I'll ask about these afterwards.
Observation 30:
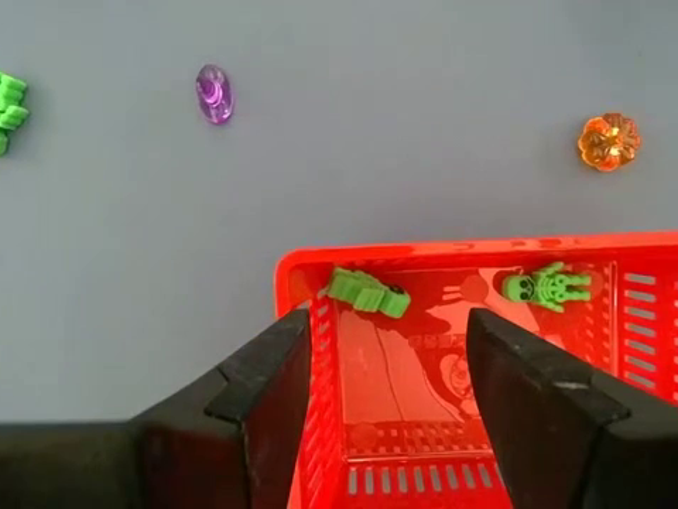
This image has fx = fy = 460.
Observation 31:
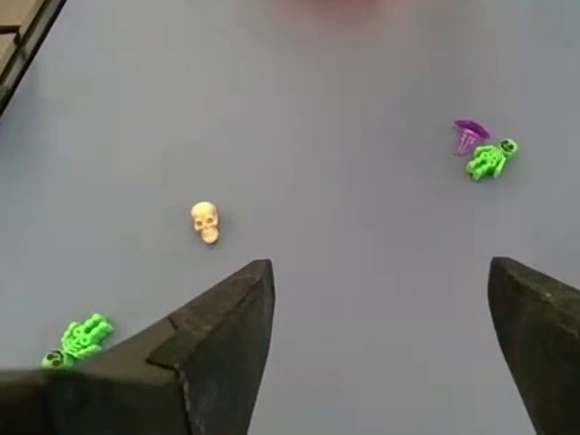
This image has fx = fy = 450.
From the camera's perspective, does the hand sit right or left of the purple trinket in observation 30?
right

